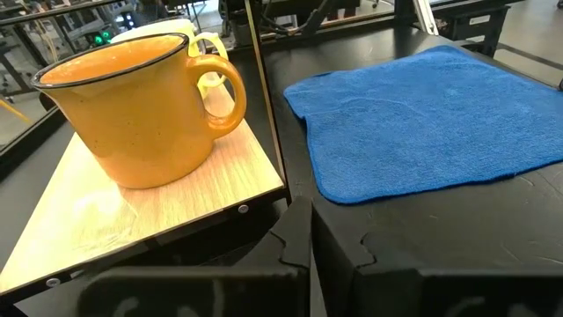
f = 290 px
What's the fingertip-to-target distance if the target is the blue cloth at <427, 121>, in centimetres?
My estimate: 25.7cm.
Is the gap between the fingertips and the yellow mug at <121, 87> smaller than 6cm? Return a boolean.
False
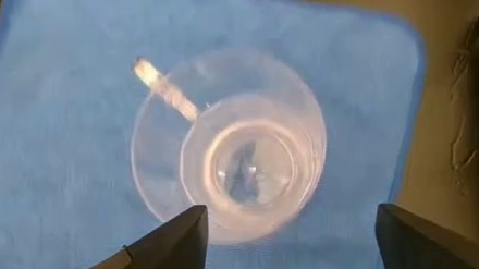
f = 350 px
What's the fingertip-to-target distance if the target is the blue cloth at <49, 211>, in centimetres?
My estimate: 19.0cm.
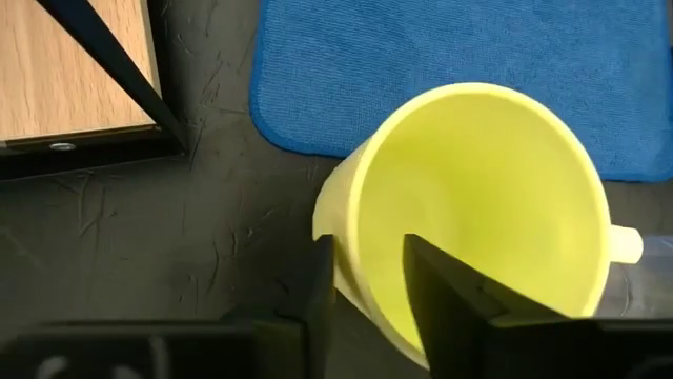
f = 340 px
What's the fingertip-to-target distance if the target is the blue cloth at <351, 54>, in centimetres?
My estimate: 12.1cm.
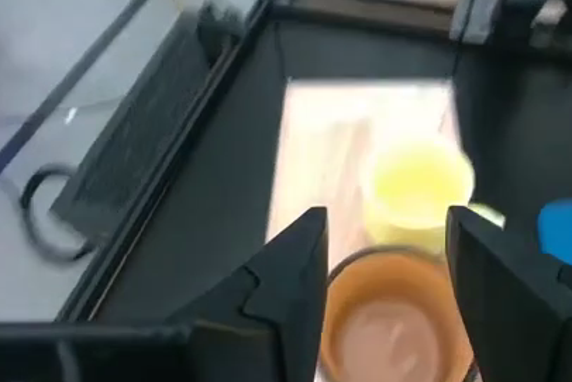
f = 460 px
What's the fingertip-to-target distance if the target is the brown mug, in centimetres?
My estimate: 22.9cm.
